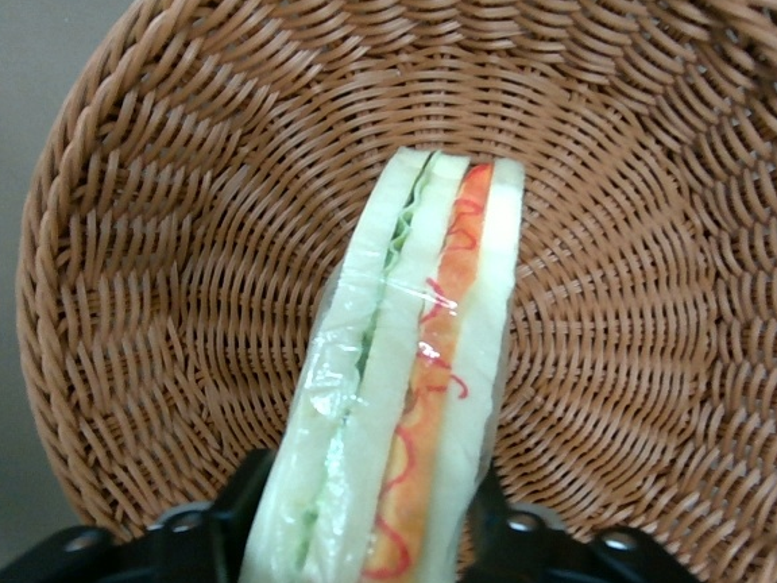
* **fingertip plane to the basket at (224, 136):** 5.6 cm
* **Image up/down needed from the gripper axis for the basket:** up
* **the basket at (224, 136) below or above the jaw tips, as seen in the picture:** above
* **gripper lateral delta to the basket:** left by 6.0 cm
